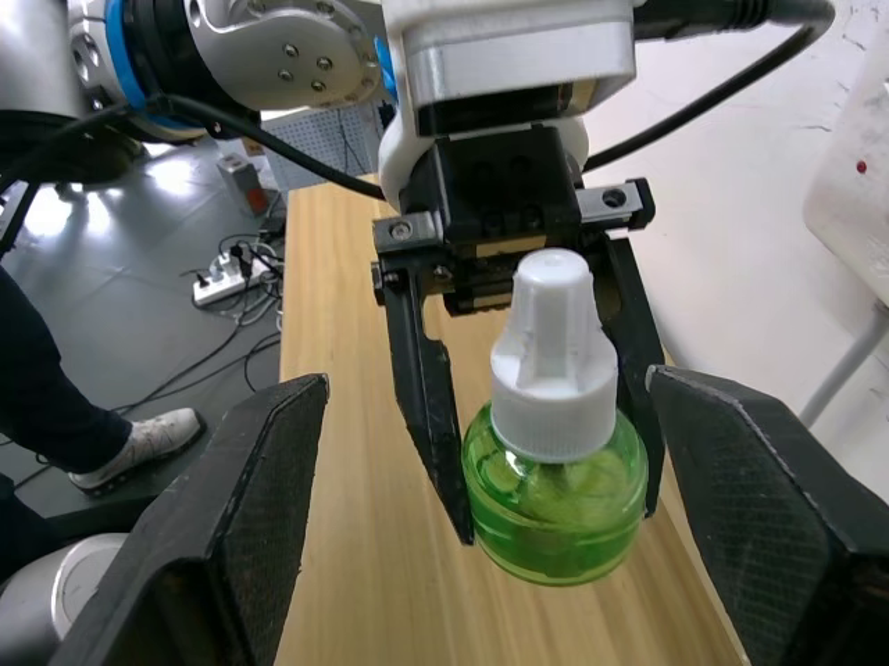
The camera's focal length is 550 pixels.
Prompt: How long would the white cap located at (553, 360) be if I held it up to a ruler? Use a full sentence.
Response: Based on the photo, the length of the white cap located at (553, 360) is estimated at 4.2 centimetres.

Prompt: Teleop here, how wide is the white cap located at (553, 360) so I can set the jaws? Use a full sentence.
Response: The breadth of the white cap located at (553, 360) is about 2.4 centimetres.

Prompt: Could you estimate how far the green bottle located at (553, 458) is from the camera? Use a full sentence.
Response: The range from the camera to the green bottle located at (553, 458) is 11.0 centimetres.

